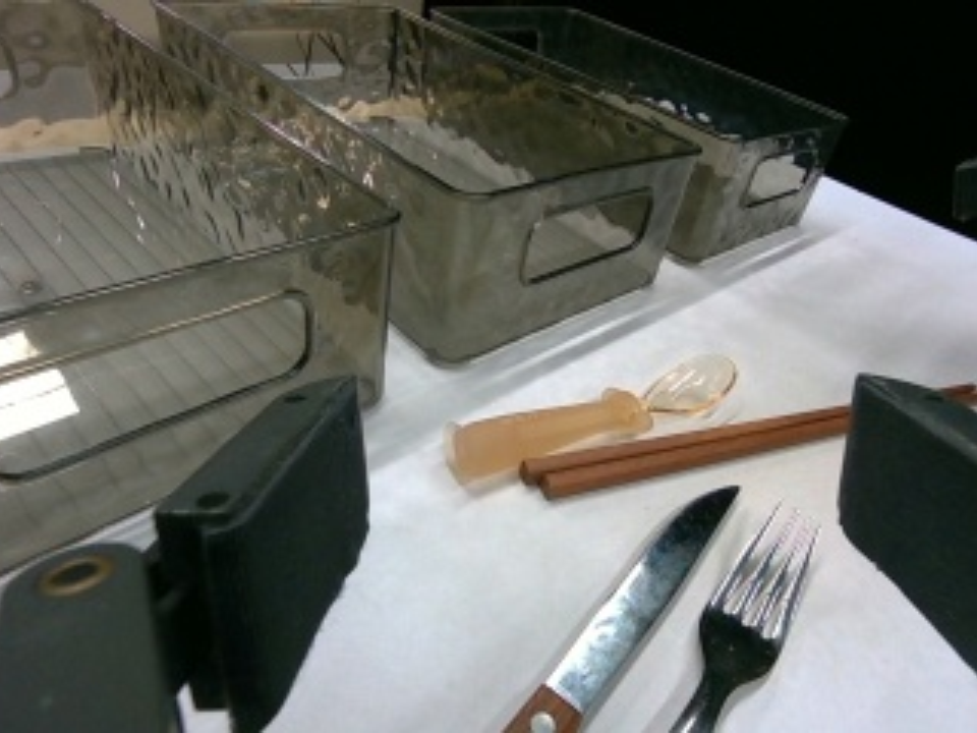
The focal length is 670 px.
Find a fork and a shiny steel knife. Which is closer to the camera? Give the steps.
Fork: at (749, 615), depth ≈ 20.3 cm
Shiny steel knife: at (569, 694), depth ≈ 17.2 cm
Depths: 17.2 < 20.3
Answer: shiny steel knife
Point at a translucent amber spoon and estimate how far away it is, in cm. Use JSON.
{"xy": [493, 444], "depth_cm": 22.4}
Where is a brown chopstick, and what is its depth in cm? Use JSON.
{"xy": [572, 471], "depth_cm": 23.1}
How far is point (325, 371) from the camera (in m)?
0.21
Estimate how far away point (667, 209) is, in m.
0.32
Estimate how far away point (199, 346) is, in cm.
17.4
